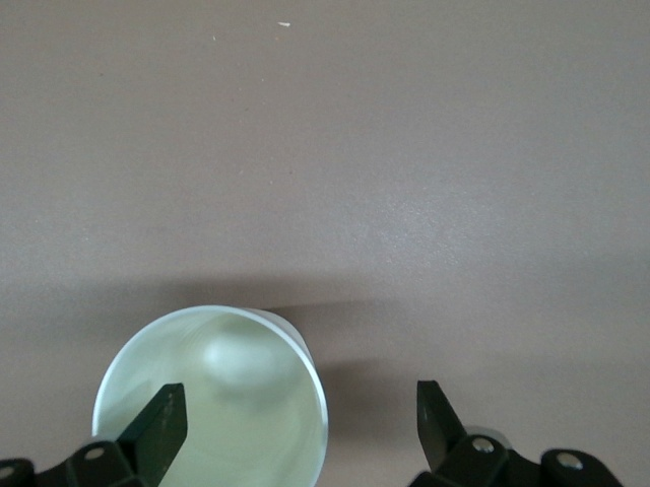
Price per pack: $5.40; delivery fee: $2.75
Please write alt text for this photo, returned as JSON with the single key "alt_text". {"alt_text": "Black gripper fingers at the bottom of the view, with a white cup by the left one on a plain grey-beige surface"}
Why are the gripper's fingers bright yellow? They aren't yellow; they're black.
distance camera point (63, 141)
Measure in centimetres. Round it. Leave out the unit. 21
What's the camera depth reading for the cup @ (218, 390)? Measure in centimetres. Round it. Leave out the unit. 20
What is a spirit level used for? A spirit level is used to check whether a surface is perfectly horizontal or vertical.
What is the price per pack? The price per pack is $5.40.
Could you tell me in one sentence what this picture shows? A robot gripper's two black fingers are over a plain greyish surface, with an open, round, white container near the left finger.
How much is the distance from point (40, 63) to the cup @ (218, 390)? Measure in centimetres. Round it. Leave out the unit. 20
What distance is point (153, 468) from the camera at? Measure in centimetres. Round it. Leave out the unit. 12
